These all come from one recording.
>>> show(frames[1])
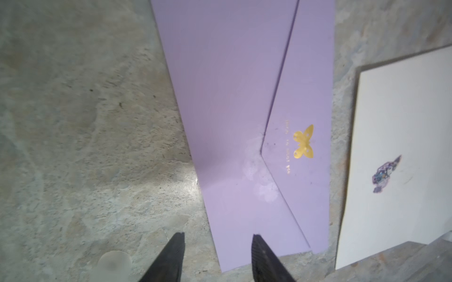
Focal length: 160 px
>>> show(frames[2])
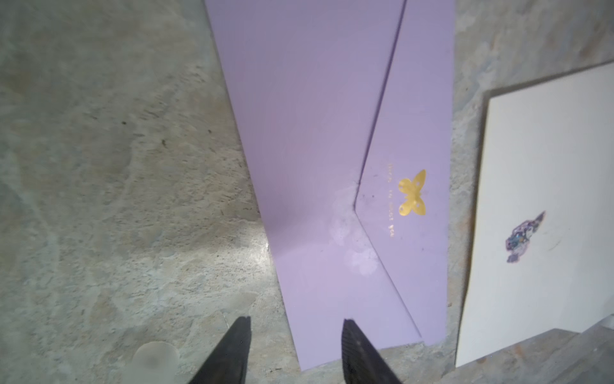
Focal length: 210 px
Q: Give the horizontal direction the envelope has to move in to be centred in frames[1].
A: Left
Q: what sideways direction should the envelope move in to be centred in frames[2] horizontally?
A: Left
